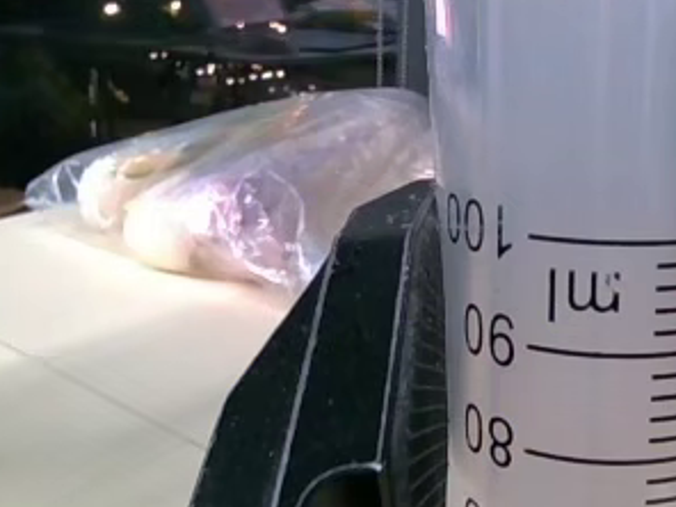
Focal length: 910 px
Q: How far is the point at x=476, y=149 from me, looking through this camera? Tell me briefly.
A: The point at x=476, y=149 lies at roughly 3.2 in from the camera.
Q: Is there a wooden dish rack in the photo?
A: No, there is no wooden dish rack in view.
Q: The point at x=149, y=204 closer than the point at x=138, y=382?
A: no
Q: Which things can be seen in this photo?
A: A translucent cylinder with measurement markings, a black gripper finger, a clear plastic bag with pale items inside, and a light-coloured surface.
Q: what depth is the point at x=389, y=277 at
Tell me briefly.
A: Relative to the camera, the point at x=389, y=277 sits at a depth of 3.1 in.
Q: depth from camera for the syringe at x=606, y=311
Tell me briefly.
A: Looking through the camera, the syringe at x=606, y=311 is about 3.0 in away.
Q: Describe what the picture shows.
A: A close-up of a translucent measuring cylinder beside a black gripper finger, with a clear plastic bag of pale items lying on a light surface against a dark background.
